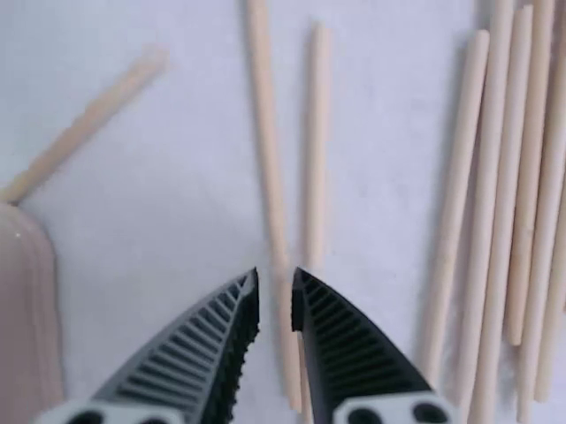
Compared with the spot at (140, 80), is the spot at (307, 405) closer to the camera? Reply YES or NO.
NO
How far off is the spot at (73, 112) from whoever took this picture?
It's 12.6 centimetres away.
Let me know how far beyond the spot at (370, 371) the spot at (262, 176) sits along the viewing direction.
By about 3.9 centimetres.
How far is the spot at (308, 227) from where the picture was taken?
Around 13.2 centimetres.
Could you estimate how far the spot at (83, 209) is from the camera?
Close to 13.4 centimetres.
